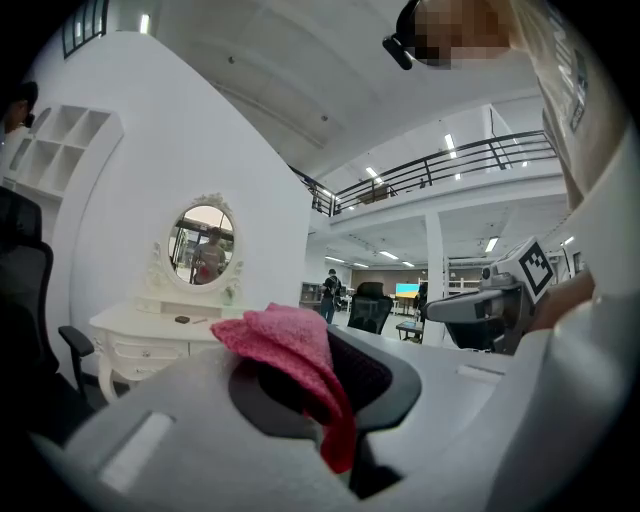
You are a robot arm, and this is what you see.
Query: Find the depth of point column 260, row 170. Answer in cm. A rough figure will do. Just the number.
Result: 127
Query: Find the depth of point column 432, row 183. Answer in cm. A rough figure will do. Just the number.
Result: 237
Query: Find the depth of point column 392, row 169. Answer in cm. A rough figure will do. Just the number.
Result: 314
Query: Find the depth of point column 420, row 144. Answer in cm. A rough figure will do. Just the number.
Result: 358
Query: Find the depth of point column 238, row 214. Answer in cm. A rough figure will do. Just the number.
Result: 112
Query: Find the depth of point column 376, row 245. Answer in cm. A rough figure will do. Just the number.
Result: 502
